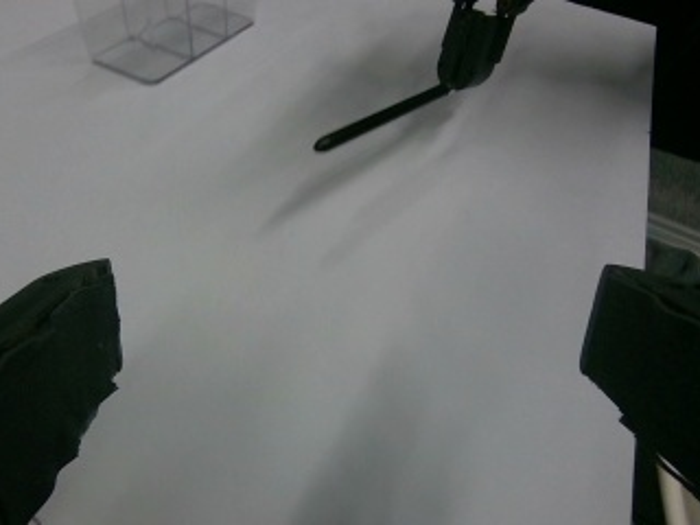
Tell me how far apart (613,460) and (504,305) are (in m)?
0.07

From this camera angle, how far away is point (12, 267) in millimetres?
199

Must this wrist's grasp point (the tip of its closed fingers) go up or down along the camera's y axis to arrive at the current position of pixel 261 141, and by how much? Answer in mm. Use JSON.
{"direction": "up", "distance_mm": 81}

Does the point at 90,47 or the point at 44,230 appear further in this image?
the point at 90,47

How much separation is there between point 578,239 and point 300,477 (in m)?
0.19

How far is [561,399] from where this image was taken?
200 mm

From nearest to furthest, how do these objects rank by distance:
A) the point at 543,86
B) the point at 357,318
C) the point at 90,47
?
the point at 357,318 → the point at 90,47 → the point at 543,86

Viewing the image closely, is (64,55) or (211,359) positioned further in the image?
(64,55)

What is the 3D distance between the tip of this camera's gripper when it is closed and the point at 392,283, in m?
0.11

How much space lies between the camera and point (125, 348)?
184mm

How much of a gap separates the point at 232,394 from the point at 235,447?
20mm

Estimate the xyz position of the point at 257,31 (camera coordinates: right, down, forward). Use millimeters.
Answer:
(-74, -184, 372)

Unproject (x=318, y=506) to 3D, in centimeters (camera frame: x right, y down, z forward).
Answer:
(-1.1, 8.2, 15.9)

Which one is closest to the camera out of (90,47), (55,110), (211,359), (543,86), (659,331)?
(659,331)

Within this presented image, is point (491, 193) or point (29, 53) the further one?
point (29, 53)

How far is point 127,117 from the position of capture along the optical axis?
281mm

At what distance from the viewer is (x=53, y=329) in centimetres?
6.5

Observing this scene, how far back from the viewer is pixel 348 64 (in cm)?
35.5

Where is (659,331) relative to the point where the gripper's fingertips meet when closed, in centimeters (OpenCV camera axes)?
(4.9, 0.3, -3.6)

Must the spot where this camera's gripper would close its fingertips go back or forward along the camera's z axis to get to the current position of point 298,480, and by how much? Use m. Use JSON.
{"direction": "forward", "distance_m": 0.049}

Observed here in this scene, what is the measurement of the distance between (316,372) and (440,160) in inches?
6.40

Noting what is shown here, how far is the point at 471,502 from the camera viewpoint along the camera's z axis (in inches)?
6.62

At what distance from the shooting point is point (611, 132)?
0.34m

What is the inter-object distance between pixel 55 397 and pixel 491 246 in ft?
0.73

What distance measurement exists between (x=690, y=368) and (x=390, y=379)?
13.0 centimetres

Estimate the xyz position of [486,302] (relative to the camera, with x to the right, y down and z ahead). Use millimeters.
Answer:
(63, 19, 227)

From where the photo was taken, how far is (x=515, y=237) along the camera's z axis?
25.9 cm
